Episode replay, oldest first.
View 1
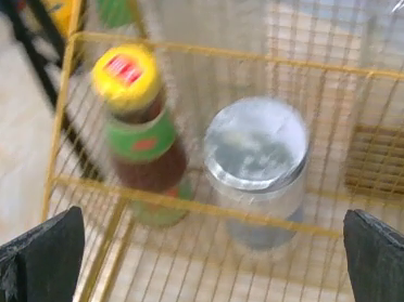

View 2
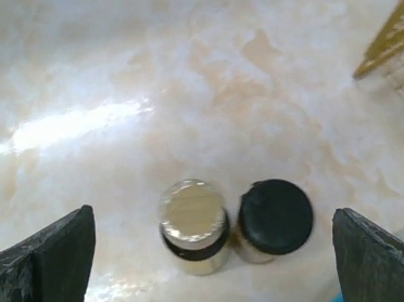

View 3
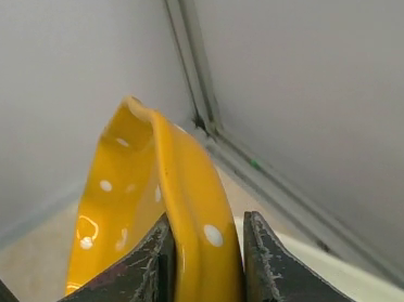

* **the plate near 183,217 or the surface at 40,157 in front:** The plate near 183,217.
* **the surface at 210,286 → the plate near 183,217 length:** 1.8 cm.
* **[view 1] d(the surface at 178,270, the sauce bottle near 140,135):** 19.0 cm.
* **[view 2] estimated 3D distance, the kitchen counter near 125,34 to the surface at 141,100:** 6.2 cm.
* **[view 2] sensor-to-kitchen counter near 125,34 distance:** 39.6 cm.
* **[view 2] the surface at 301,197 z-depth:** 24.9 cm.
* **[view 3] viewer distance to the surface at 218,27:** 57.5 cm.
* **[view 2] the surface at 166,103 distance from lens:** 37.8 cm.
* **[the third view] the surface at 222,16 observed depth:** 55.3 cm.
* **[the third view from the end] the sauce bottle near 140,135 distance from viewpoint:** 26.2 cm.
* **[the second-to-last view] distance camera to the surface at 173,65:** 38.7 cm.
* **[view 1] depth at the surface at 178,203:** 27.5 cm.
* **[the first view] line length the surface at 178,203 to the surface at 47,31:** 27.8 cm.
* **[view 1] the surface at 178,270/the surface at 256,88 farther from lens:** The surface at 178,270.
